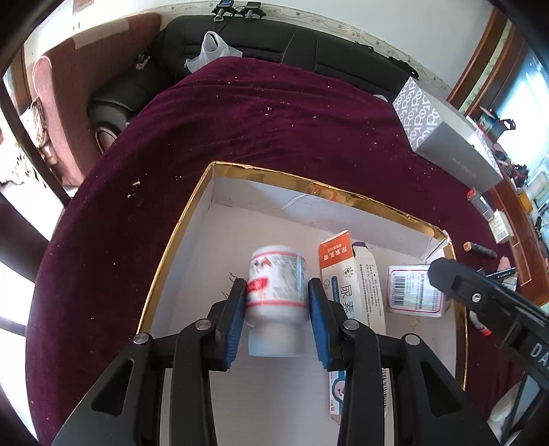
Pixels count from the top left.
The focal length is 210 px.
| sensor-to-orange-topped carton seen at (347, 274) distance | 12.9 centimetres |
| farther one between the white bottle seen at (277, 281) and the spot at (386, 323) | the spot at (386, 323) |
| the gold-rimmed box seen at (192, 209) depth value | 11.3 centimetres |
| sensor-to-spot at (246, 313) distance | 9.9 centimetres |
| depth order the spot at (359, 133) vs the spot at (350, 206) - farther | the spot at (359, 133) |
| the spot at (217, 61) distance to camera | 32.8 centimetres |
